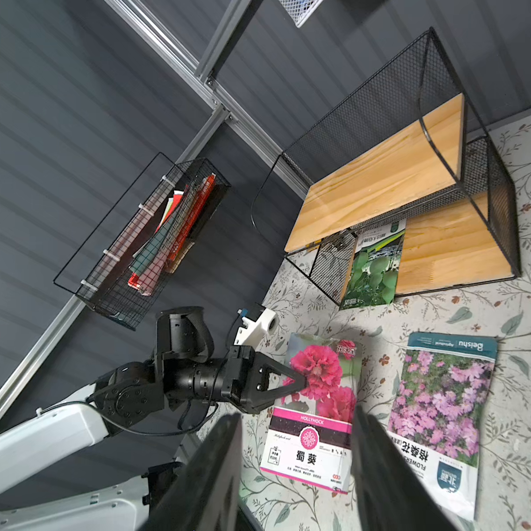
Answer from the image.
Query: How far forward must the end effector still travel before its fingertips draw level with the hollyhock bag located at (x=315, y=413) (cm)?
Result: Projected onto the approach axis, the distance from the fingertips to the hollyhock bag located at (x=315, y=413) comes to 20.1 centimeters.
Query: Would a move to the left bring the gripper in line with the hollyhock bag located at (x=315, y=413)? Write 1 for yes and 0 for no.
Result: 0
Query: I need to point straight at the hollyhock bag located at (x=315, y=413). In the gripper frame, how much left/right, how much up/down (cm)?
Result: The sideways and vertical offset from the gripper's axis to the hollyhock bag located at (x=315, y=413) is 1.8 centimeters right and 25.2 centimeters down.
